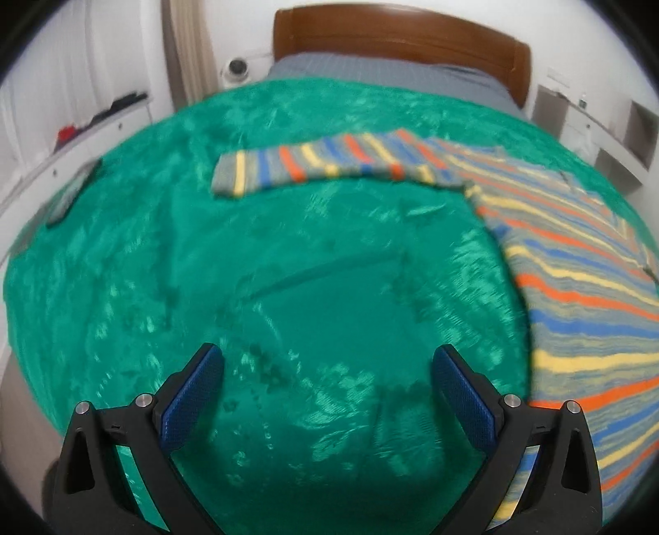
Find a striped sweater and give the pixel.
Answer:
[577, 264]

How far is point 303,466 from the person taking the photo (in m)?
0.082

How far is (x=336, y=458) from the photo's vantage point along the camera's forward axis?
8.5cm

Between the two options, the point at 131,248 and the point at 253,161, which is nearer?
the point at 131,248

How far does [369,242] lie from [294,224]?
0.054 metres

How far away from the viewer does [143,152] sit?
324 millimetres

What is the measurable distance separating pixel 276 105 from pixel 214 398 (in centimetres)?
53.1

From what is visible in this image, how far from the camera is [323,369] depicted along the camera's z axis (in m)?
0.110

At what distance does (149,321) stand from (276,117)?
0.375 m

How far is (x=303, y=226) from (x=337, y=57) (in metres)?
1.592

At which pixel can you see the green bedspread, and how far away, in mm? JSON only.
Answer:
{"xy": [288, 268], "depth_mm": 146}

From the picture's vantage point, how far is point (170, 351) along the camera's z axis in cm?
11.2

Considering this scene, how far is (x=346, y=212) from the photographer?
0.590ft

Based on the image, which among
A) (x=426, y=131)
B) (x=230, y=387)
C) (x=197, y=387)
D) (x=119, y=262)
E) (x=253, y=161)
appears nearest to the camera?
(x=197, y=387)

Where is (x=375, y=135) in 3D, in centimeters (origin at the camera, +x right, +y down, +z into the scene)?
(6.1, -17.4, 28.4)

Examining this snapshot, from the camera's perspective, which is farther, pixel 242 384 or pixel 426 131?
pixel 426 131

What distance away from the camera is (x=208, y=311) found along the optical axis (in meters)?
0.128

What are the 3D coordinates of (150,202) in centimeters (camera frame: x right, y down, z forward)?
(-17.9, -7.0, 20.2)

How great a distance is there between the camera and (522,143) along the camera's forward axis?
39.1 centimetres

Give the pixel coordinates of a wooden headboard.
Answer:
(400, 41)
